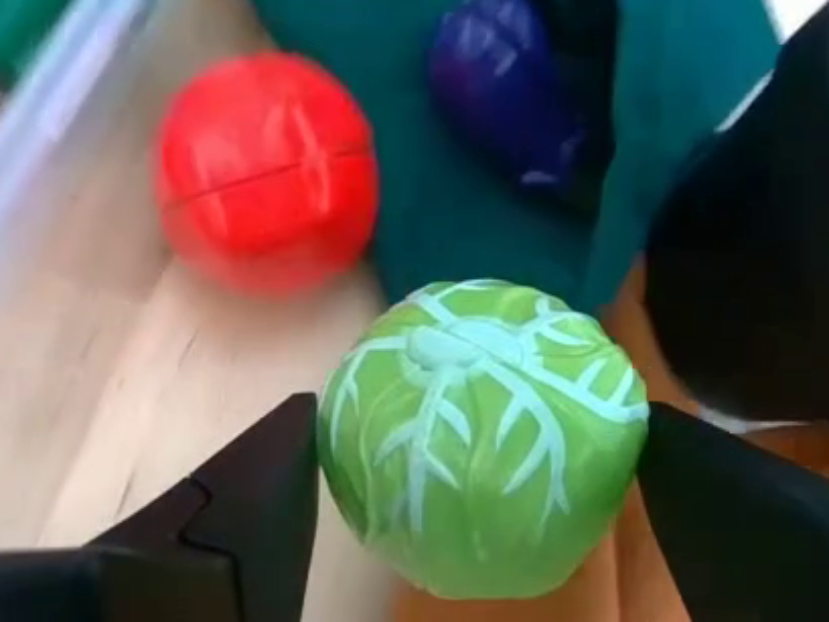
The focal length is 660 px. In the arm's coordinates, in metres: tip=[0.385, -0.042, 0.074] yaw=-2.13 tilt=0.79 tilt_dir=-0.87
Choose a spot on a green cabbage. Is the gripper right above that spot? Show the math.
Green cabbage: at (479, 434)
Going straight down, the gripper lands at: (482, 427)
Offset right in the image ≈ -0.008 m
Offset up in the image ≈ -0.005 m
Image right, in the arm's axes = (cos(yaw), sin(yaw)) = (cos(-2.13), sin(-2.13)) = (-0.531, -0.848)
Image up, in the arm's axes = (-sin(yaw), cos(yaw)) = (0.848, -0.531)
Move = offset right · image right + offset up · image up = -0.008 · (-0.531, -0.848) + (-0.005) · (0.848, -0.531) = (0.000, 0.009) m
Goal = tip + move = (0.385, -0.042) + (0.000, 0.009) = (0.385, -0.033) m
Length of the move = √(0.000² + 0.009²) = 0.009 m
Lined up (within 0.02 m)? 0.009 < 0.02, so yes
